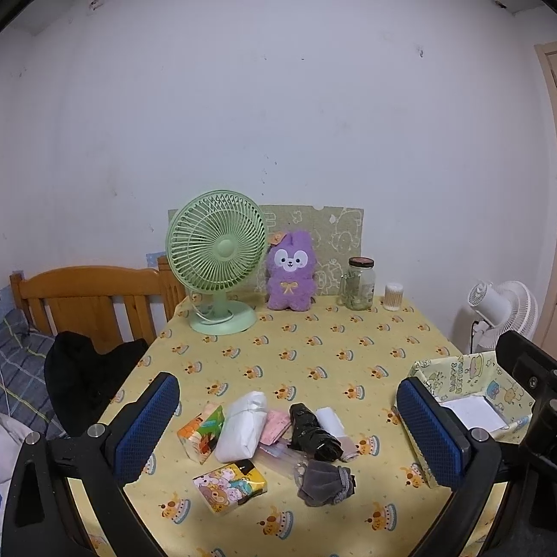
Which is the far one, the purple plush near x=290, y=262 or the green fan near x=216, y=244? The purple plush is the more distant one.
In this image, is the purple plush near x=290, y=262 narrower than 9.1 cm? No
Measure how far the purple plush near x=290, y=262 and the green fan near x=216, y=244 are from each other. ~269 mm
